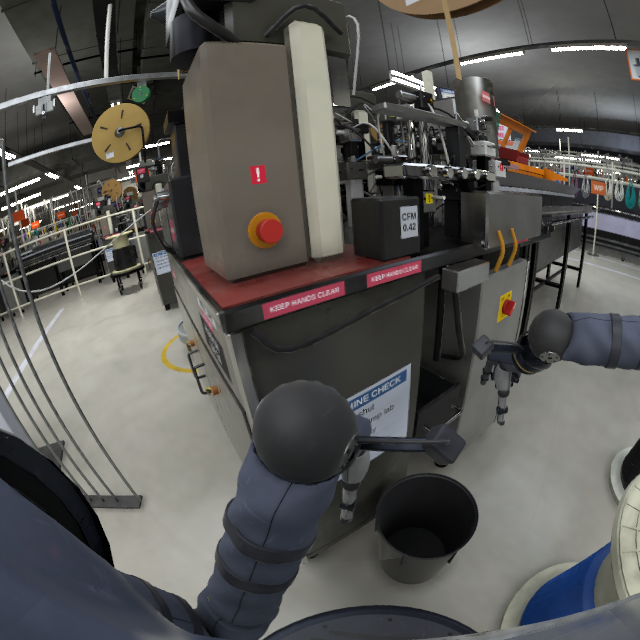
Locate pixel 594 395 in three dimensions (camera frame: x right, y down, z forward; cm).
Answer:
(138.4, 38.1, 109.1)

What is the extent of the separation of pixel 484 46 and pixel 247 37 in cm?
735.8

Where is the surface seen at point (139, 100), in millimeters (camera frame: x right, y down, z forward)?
(-1265, -1538, 1518)

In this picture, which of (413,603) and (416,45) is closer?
(413,603)

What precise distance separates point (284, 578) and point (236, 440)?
26.38 inches

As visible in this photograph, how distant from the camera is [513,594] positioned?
1.573 ft

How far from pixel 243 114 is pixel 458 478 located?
1.163 m

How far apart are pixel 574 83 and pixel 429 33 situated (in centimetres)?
466.8

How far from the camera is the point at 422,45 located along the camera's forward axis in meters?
4.444

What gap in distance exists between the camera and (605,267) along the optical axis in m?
2.966

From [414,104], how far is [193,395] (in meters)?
1.569

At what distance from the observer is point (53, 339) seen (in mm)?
2407

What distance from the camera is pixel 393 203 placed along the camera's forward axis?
1.407ft

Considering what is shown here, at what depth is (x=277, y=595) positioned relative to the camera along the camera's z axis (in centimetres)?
18.5

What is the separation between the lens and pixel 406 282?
50.2 cm

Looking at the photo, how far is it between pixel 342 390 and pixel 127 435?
128.0cm

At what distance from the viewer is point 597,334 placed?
0.271 m

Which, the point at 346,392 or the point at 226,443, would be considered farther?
the point at 226,443

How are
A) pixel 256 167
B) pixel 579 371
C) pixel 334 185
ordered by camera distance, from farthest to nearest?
pixel 579 371
pixel 334 185
pixel 256 167

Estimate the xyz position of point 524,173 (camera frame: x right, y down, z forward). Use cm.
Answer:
(167.2, -119.8, 194.2)

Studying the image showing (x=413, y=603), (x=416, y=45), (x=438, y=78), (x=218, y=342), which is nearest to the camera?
(x=218, y=342)

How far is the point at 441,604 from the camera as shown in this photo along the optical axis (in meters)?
0.520
